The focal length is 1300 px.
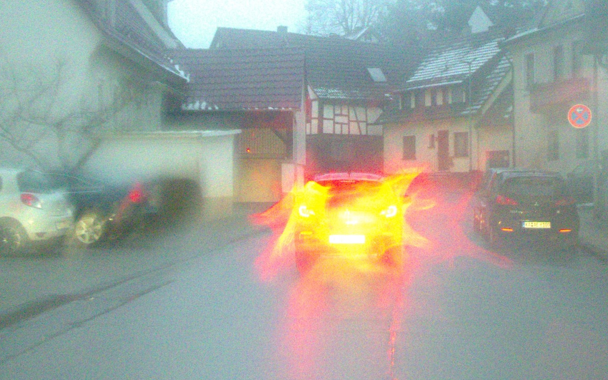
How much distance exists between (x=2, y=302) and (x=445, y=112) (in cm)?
6197

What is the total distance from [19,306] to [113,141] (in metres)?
20.4

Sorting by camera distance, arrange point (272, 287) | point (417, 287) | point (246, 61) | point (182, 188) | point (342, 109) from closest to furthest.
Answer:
1. point (272, 287)
2. point (417, 287)
3. point (182, 188)
4. point (246, 61)
5. point (342, 109)

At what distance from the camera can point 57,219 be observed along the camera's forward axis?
2093cm

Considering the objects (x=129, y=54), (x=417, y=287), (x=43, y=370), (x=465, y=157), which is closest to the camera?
(x=43, y=370)

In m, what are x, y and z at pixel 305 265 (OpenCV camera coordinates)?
(0.03, 1.08, 18.65)

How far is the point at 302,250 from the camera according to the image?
61.3 feet

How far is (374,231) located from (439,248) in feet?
3.14

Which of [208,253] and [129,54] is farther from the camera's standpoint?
[129,54]

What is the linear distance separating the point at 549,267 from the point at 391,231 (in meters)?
6.73

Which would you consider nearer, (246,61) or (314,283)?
(314,283)

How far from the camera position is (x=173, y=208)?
28589 mm

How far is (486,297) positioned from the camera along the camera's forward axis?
1559 cm

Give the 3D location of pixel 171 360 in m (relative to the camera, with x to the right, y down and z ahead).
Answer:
(-1.02, 1.30, 10.01)

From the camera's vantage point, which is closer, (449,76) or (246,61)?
(246,61)

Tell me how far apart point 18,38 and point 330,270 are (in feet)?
58.9

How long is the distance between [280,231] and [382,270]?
1.57 metres

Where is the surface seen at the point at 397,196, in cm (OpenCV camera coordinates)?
(134, 9, 1875)

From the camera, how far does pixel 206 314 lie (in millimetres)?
13233

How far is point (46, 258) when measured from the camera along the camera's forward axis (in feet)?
68.5

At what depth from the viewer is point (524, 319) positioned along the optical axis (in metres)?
13.4

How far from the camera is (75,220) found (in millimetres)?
21508

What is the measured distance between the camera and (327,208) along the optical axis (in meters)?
18.7
